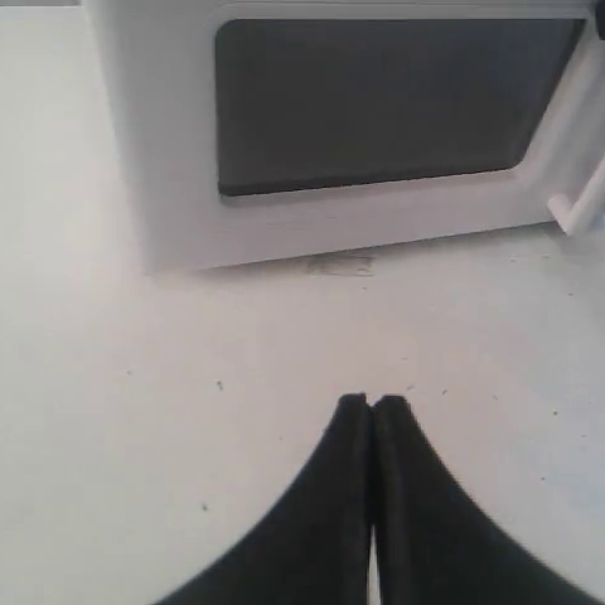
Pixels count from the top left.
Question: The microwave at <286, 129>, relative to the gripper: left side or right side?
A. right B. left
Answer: B. left

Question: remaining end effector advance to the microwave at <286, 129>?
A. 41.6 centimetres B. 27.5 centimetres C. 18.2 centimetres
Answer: B. 27.5 centimetres

